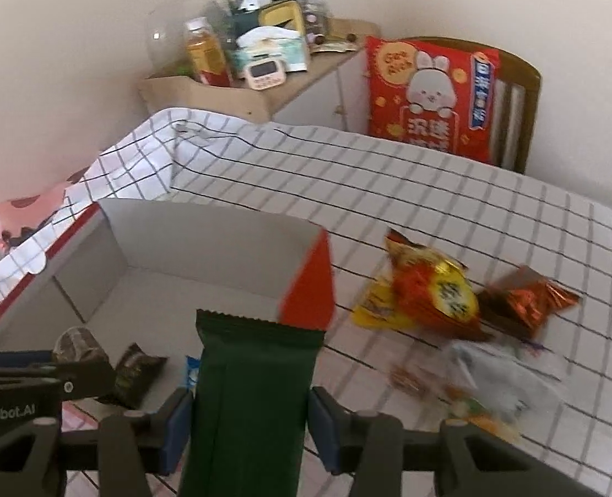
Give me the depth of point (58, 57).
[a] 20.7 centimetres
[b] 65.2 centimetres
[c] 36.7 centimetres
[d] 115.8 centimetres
[b] 65.2 centimetres
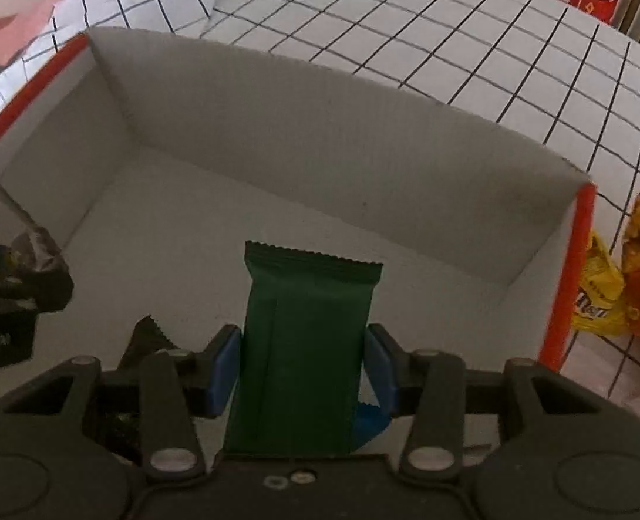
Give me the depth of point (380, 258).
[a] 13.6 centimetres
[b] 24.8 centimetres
[b] 24.8 centimetres
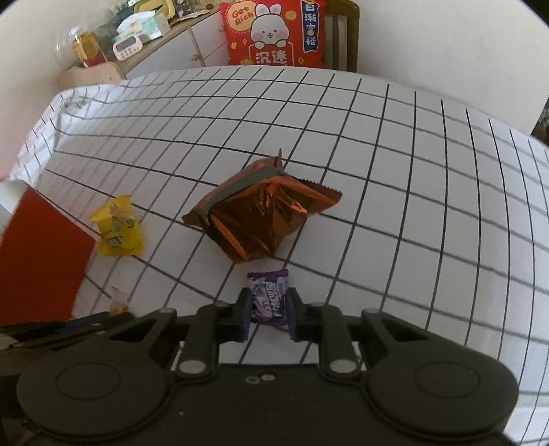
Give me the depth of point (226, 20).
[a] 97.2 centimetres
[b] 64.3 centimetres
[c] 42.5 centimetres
[b] 64.3 centimetres
